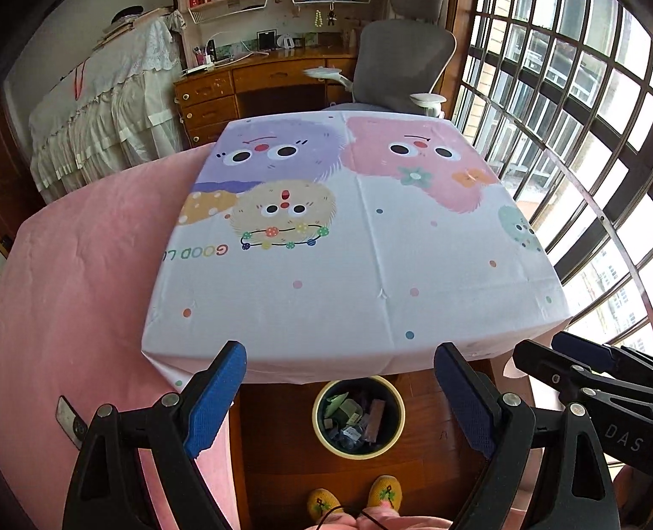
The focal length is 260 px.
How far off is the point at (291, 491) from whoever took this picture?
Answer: 62.9 centimetres
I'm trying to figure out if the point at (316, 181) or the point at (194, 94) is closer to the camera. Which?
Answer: the point at (316, 181)
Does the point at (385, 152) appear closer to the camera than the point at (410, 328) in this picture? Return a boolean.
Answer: false
